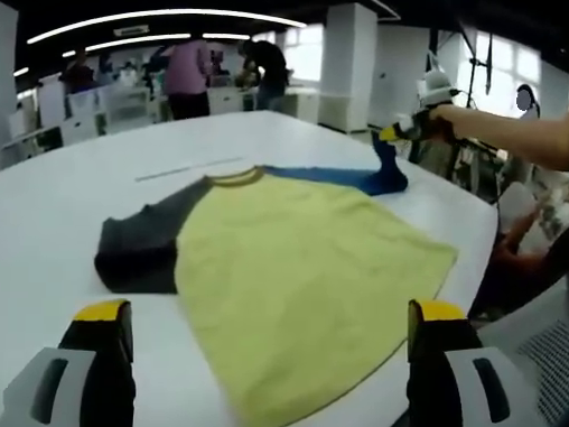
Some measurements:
How far is the dark grey sleeve at column 141, row 248 away from the short-sleeved T-shirt at column 304, row 265 in inches? Format: JSON

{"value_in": 8.0}

How far is the spot at pixel column 187, row 57 away from the spot at pixel column 158, row 345 in inches? Format: JSON

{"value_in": 87.2}

How far is the spot at pixel column 279, row 87 away from the spot at pixel column 268, row 108 in inches? Format: JSON

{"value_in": 10.0}

How far is the spot at pixel column 82, row 268 away from the spot at pixel column 253, row 333 in inches? Format: JSON

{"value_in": 9.8}

